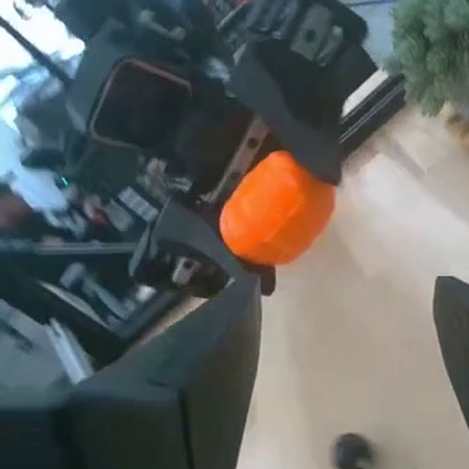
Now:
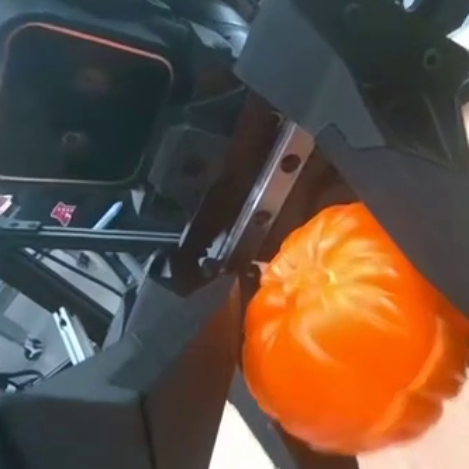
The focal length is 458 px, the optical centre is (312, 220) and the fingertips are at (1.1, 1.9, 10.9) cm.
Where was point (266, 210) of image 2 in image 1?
[238, 171]
